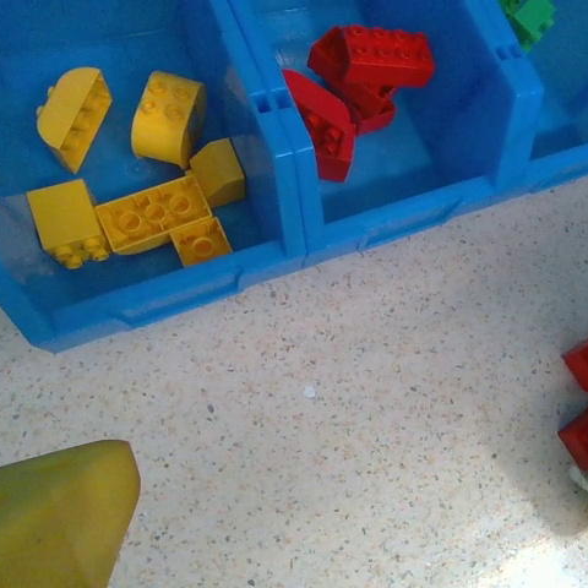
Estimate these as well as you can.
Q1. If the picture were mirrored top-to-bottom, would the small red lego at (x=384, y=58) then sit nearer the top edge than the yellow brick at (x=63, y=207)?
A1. No.

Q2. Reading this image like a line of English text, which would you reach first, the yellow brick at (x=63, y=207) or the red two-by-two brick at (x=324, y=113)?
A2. The yellow brick.

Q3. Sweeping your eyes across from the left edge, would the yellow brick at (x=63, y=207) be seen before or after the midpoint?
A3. Before.

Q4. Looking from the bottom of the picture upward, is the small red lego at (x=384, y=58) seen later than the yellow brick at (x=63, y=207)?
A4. Yes.

